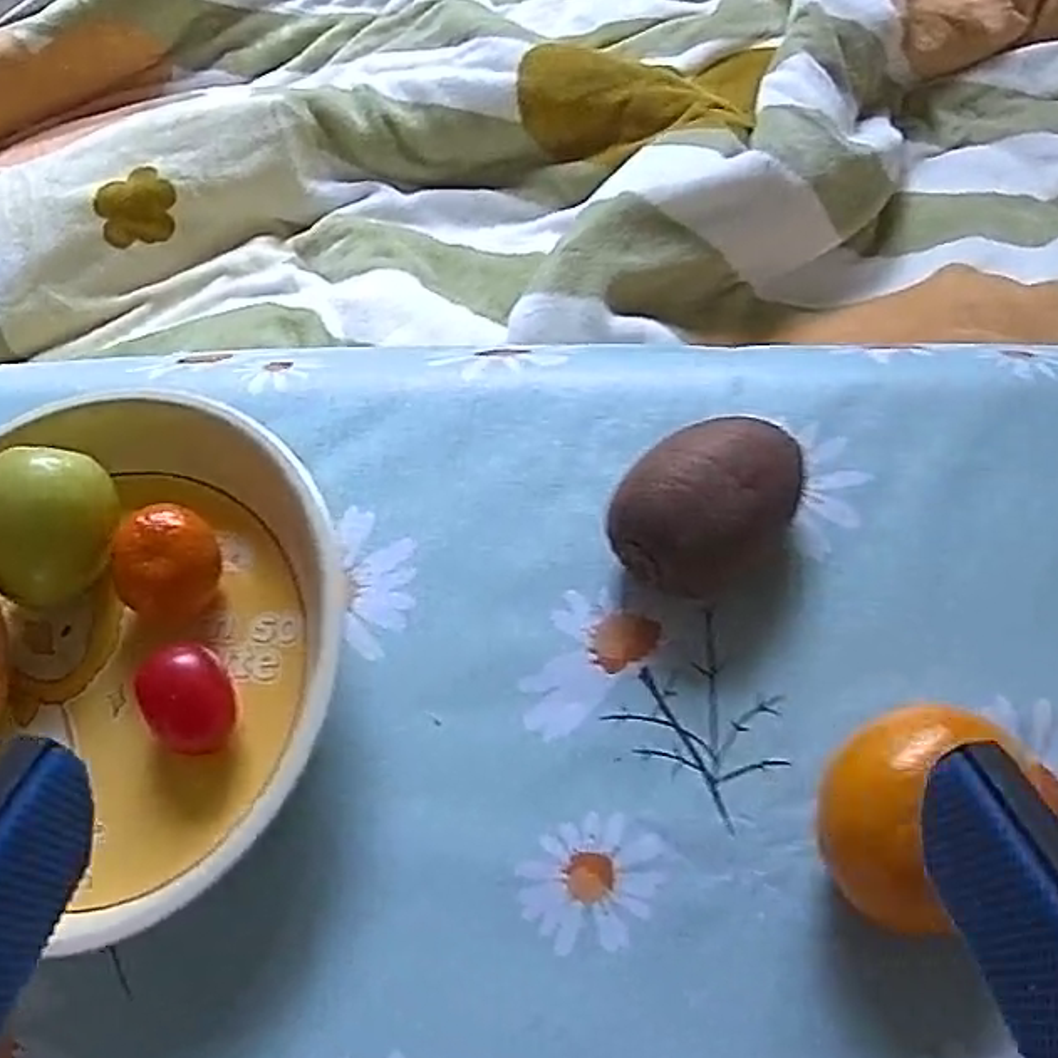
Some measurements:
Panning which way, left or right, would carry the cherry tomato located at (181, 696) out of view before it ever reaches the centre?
Right.
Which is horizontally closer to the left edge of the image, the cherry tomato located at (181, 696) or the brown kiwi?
The cherry tomato.
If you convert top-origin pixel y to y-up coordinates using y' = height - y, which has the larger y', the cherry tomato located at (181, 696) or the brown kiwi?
The brown kiwi.
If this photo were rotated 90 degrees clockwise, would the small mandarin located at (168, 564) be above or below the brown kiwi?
Above.
